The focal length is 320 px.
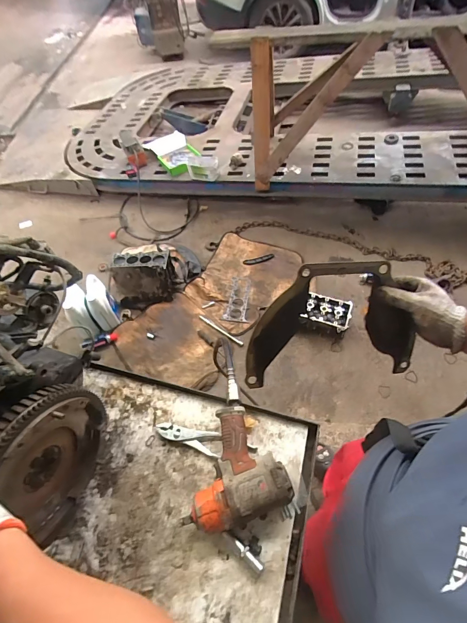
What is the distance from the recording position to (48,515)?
1.673 feet

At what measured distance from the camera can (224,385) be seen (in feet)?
5.237

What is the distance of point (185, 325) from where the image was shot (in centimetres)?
184.7

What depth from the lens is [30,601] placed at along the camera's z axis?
26.1 centimetres

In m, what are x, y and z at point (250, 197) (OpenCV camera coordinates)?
(0.120, -0.814, 2.313)

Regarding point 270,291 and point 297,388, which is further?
point 270,291

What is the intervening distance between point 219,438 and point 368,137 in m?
2.336

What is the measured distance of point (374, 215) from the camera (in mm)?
2173

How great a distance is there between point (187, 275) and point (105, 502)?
5.009ft

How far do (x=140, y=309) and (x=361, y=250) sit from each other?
1.421 metres

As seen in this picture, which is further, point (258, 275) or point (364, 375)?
point (258, 275)

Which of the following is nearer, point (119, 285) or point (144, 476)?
point (144, 476)

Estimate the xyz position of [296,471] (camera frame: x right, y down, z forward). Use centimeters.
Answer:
(11.3, 28.6, 57.7)

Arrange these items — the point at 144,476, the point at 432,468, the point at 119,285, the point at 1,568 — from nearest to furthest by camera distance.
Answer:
the point at 1,568 → the point at 432,468 → the point at 144,476 → the point at 119,285

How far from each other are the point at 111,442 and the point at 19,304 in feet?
1.092

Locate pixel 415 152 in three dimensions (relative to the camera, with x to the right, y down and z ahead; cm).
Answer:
(114.2, -99.9, 203.0)

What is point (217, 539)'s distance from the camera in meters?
0.528

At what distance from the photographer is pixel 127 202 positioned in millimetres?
2589

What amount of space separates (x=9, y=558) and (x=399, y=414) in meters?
1.608

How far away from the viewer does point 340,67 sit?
1.552 meters

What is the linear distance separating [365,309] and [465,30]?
138.0cm

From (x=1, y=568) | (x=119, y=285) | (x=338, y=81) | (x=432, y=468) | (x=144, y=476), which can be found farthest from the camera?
(x=119, y=285)

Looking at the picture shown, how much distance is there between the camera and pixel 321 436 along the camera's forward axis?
142.3 cm
